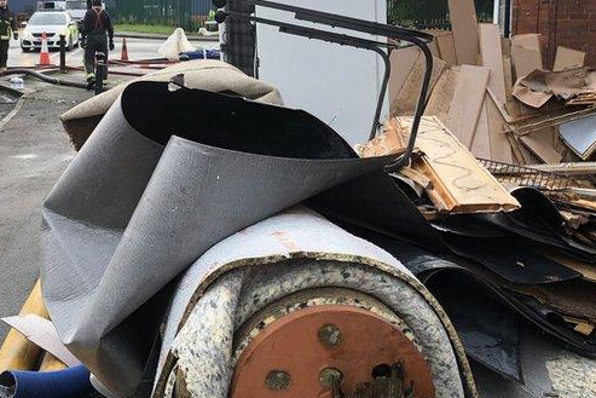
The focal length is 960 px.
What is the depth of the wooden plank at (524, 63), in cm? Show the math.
Opposite edges: (514, 38), (514, 83)
Real span ≈ 35.4 cm
Span in the image = 83 - 38 = 45 px
Distance = focal length · real span / span in the image = 960 · 35.4 / 45 = 755.2 cm
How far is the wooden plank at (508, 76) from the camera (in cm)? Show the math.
Opposite edges: (507, 54), (509, 94)
Real span ≈ 31.1 cm
Span in the image = √((509 - 507)² + (94 - 54)²) = 40 px
Distance = focal length · real span / span in the image = 960 · 31.1 / 40 = 746.4 cm
